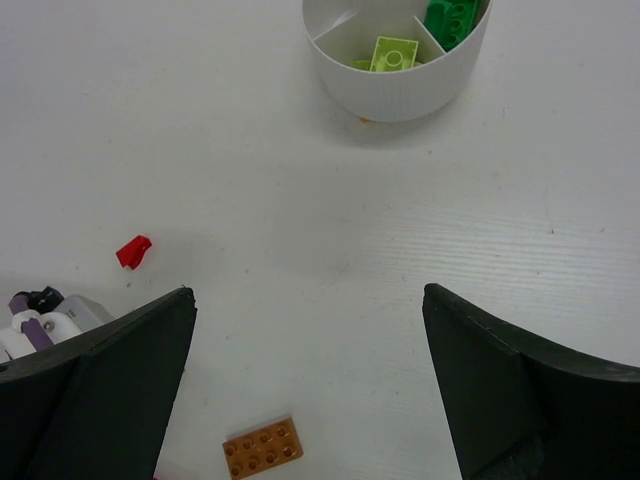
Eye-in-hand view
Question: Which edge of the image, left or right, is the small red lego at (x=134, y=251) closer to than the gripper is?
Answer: left

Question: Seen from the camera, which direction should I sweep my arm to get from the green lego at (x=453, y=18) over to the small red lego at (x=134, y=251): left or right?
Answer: left

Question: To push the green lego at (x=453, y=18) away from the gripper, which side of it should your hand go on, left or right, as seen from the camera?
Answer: left

